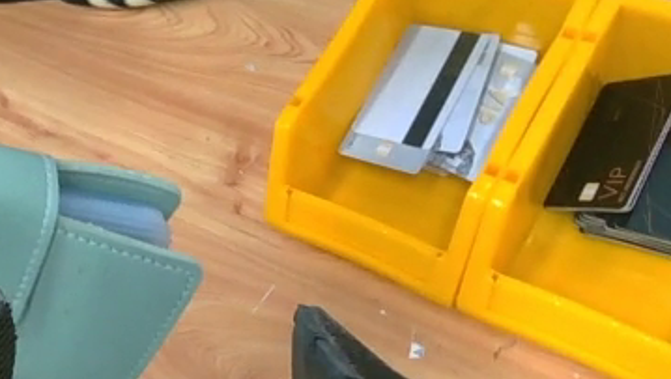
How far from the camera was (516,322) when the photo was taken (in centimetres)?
42.0

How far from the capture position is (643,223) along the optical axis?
44.1cm

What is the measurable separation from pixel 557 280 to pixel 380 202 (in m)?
0.108

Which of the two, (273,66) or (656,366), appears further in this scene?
(273,66)

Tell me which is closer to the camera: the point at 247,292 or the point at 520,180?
the point at 520,180

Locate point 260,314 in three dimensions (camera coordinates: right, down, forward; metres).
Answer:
(-0.046, 0.075, 0.477)

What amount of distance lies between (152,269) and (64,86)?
43.0cm

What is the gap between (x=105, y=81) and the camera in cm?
58.5

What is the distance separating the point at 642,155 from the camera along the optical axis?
1.465 ft

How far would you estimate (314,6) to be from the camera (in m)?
0.582

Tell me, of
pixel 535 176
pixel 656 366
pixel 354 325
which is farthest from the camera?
pixel 354 325

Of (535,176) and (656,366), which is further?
(535,176)

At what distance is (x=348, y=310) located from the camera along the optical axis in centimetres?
47.1

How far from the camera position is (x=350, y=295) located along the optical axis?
475mm

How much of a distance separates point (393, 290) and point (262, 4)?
24.3 centimetres

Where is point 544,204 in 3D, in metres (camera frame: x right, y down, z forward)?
(0.112, 0.009, 0.472)

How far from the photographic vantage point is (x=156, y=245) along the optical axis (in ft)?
0.670

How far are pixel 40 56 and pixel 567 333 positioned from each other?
433 millimetres

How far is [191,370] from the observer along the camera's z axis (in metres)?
0.467

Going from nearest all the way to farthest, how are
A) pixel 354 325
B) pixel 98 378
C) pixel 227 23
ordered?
pixel 98 378, pixel 354 325, pixel 227 23

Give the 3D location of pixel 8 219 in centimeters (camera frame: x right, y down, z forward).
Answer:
(-7.5, 0.7, 17.6)

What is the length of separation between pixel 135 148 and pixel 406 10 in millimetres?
202

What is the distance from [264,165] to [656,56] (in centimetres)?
22.8
